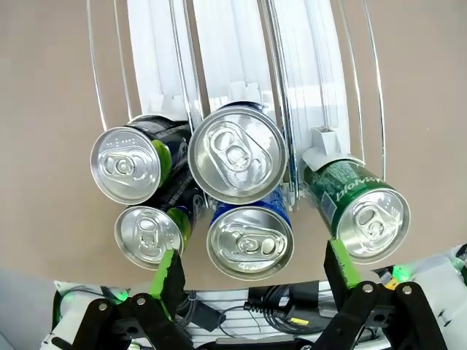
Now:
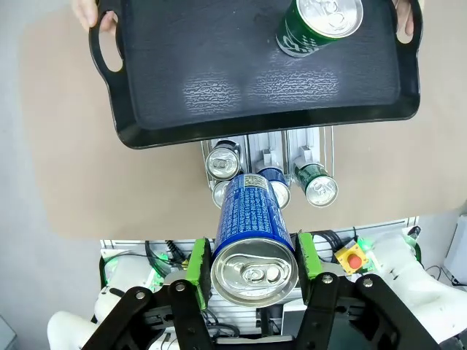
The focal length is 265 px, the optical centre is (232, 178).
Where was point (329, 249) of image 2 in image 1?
hidden
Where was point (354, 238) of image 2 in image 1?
[389, 270]
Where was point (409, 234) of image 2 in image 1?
[458, 255]
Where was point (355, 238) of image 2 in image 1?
[391, 269]
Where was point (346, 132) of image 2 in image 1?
[392, 101]
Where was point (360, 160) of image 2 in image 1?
[416, 153]
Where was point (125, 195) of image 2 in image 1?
[44, 219]
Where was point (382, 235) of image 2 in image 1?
[425, 259]
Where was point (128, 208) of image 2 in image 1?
[51, 237]
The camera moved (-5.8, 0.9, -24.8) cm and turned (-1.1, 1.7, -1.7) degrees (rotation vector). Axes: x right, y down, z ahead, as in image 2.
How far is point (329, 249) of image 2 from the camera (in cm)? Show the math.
In image 1: hidden, so can't triangulate
Depth ≈ 75.3 cm
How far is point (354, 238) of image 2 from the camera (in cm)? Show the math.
In image 1: (389, 270)
Lens distortion: too large to triangulate
Depth ≈ 73.9 cm
